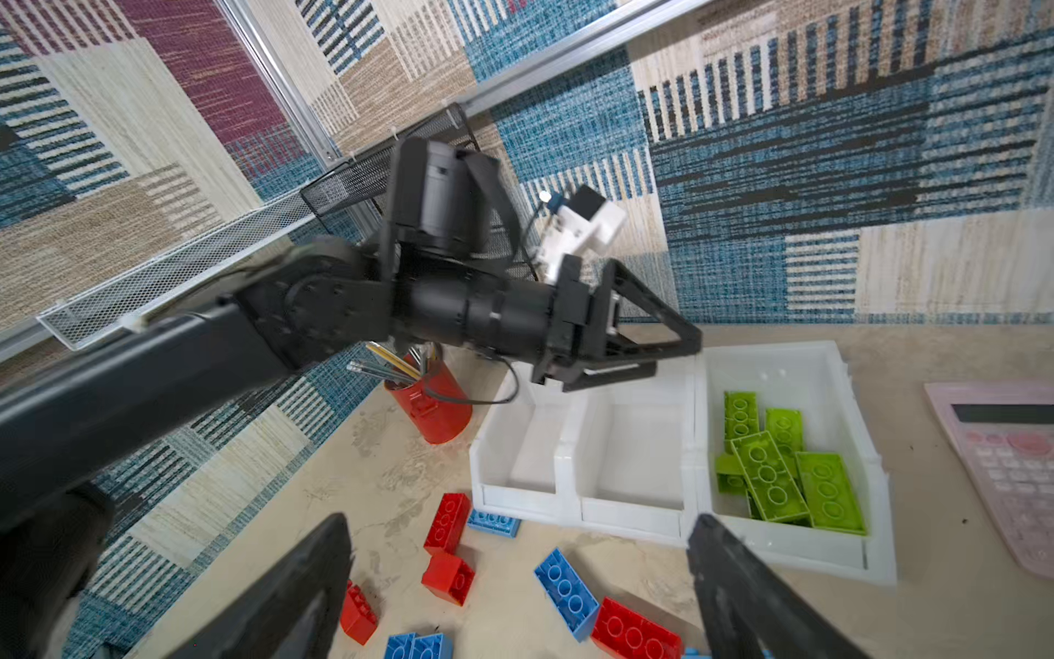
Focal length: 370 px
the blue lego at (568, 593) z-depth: 13 inches
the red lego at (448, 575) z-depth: 15 inches
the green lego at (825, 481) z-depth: 12 inches
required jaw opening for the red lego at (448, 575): 2 inches
